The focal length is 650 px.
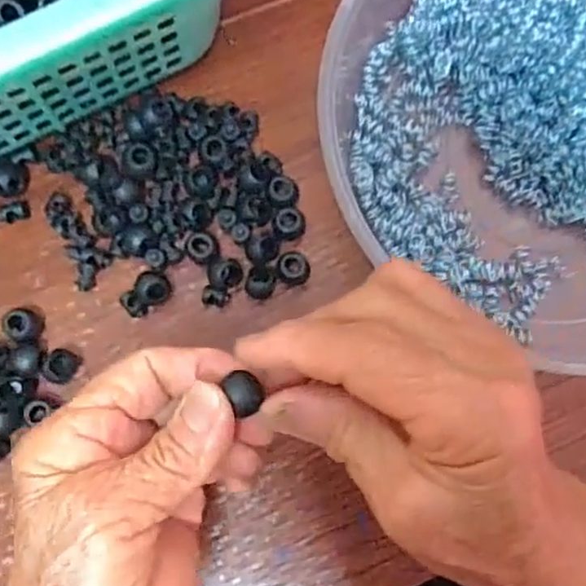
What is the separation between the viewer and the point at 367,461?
0.193 m

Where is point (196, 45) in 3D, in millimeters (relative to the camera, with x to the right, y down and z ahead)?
(-43, -111, 323)

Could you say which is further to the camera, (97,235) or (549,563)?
(97,235)

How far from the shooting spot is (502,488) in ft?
0.561

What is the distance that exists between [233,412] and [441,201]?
16.3 cm

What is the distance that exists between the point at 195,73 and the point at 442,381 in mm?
234

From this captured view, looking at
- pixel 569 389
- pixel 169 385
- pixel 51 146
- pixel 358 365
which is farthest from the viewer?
pixel 51 146

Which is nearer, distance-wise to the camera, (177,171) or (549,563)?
(549,563)

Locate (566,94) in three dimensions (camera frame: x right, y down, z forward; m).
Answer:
(0.126, -0.090, 0.305)

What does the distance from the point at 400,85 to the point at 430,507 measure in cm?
22.6

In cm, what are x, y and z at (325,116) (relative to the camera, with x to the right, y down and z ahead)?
(1.5, -7.5, 29.5)

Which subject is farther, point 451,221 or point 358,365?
point 451,221

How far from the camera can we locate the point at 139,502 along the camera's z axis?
0.640 feet

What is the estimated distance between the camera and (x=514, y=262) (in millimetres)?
310

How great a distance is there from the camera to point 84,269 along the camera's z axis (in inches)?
12.29

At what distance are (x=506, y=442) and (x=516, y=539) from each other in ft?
0.114

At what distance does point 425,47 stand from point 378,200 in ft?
0.264

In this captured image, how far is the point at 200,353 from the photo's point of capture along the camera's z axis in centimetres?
22.4

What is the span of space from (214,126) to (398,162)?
0.293ft

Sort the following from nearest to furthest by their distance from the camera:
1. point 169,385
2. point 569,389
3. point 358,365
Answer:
point 358,365 < point 169,385 < point 569,389

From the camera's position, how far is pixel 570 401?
0.298 meters

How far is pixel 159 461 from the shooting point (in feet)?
0.664

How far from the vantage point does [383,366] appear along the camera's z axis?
0.175m
